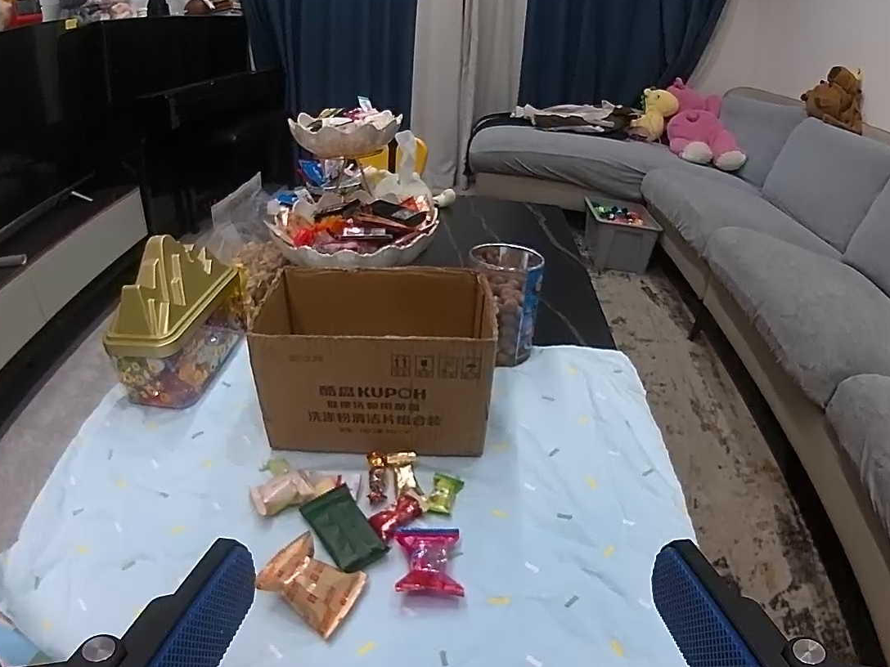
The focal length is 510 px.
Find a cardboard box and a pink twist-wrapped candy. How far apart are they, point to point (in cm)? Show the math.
Cardboard box: at (372, 369), depth ~ 45.6 cm
Pink twist-wrapped candy: at (429, 561), depth ~ 40.6 cm
Offset in the image plane ~ 17.1 cm
Depth offset = 45.6 - 40.6 = 5.0 cm
Distance = sqrt(offset in the image plane**2 + depth offset**2) = sqrt(17.1**2 + 5.0**2) = 17.8 cm
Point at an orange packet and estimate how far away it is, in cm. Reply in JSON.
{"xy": [312, 583], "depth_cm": 37.2}
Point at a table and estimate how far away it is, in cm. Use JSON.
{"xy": [544, 487], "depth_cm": 50.3}
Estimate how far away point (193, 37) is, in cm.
174.8
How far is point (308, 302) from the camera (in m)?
0.570
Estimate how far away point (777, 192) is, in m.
1.682
